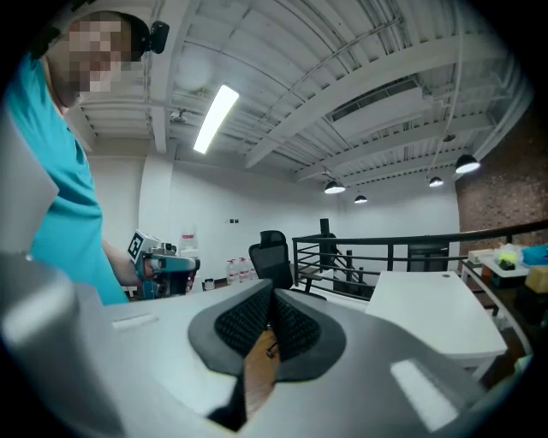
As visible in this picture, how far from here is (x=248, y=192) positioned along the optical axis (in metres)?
3.465

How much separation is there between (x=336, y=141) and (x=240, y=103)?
246.8 centimetres

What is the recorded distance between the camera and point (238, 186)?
333.9 centimetres

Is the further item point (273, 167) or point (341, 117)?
point (273, 167)

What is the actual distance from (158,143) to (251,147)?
2198 millimetres

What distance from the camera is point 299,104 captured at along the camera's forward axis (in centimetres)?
195.6

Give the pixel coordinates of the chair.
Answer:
(271, 262)

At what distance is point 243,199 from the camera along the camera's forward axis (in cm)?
337.2

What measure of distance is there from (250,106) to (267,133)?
79.2 cm

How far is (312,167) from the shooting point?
406.7cm

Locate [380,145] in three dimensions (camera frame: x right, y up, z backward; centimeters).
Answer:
(280.2, 171.2, -257.1)

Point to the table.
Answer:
(428,308)

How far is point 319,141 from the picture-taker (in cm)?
300.0

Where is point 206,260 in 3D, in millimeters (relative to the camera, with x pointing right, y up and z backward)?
(-1531, -1139, -2747)

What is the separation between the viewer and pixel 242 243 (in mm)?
3241

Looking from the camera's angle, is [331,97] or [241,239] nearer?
[331,97]

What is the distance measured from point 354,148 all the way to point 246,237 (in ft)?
12.715

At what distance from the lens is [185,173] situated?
8.724 feet

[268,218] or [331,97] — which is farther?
[268,218]
